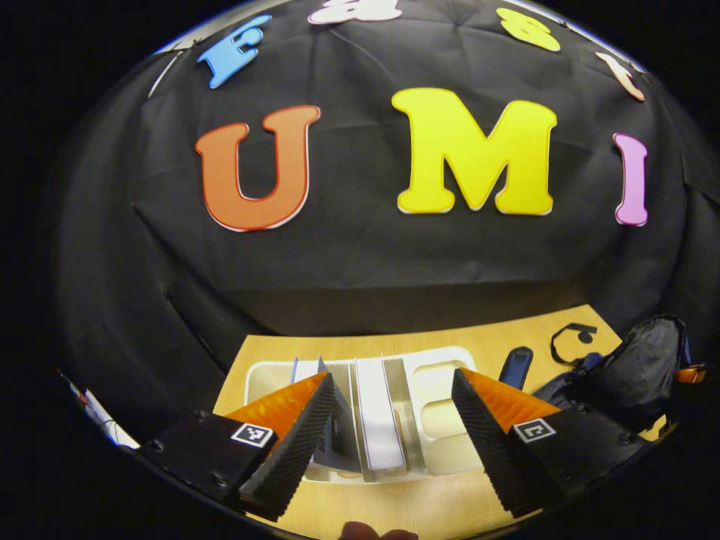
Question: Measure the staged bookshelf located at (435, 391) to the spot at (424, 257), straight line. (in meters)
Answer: 0.280

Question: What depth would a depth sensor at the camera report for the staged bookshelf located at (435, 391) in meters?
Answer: 0.257

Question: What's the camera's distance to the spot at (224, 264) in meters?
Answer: 0.482

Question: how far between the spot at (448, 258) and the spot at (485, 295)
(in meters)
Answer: 0.149

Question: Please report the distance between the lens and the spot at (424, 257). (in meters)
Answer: 0.445

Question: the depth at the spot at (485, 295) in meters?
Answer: 0.479

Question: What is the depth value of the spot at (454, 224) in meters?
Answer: 0.405

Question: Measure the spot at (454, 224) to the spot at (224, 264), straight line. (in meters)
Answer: 0.496

